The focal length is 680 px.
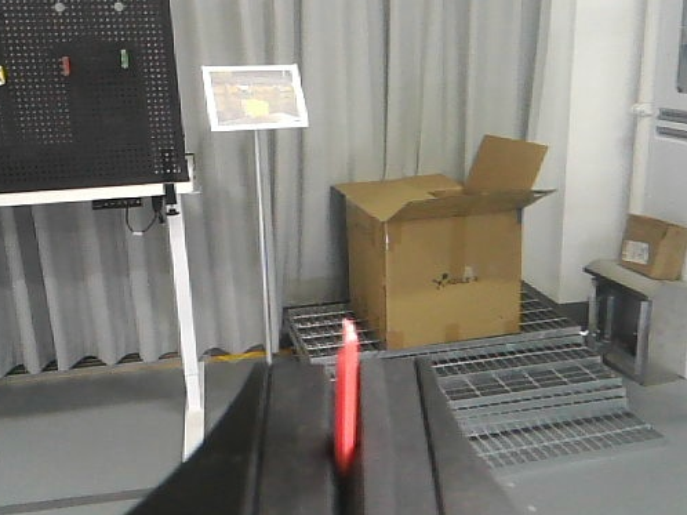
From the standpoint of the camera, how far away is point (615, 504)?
1.82m

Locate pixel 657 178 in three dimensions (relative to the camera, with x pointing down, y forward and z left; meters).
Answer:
(-0.287, 2.488, -1.141)

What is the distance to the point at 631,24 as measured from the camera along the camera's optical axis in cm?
257.2

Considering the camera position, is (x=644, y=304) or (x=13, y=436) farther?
(x=644, y=304)

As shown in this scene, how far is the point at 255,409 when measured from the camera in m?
0.10

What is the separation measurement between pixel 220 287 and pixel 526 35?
1516 millimetres

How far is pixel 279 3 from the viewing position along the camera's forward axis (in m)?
2.35

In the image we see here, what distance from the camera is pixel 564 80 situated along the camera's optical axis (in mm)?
2605

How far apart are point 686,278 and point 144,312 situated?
1.95 m

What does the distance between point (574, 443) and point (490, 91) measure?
131.9 centimetres

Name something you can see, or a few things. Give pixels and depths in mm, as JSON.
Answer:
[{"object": "red spoon", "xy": [346, 410], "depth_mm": 95}]

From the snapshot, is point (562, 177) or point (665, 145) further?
point (562, 177)

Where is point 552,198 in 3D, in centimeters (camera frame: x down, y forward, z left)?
(-24.1, 276.1, -84.6)

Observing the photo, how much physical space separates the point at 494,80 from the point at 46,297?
6.060ft

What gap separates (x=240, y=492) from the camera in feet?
0.26

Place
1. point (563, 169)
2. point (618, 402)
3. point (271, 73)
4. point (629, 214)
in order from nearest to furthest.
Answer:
point (271, 73) → point (618, 402) → point (629, 214) → point (563, 169)

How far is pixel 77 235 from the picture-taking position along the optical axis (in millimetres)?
2405

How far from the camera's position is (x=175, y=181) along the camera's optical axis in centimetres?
181.5
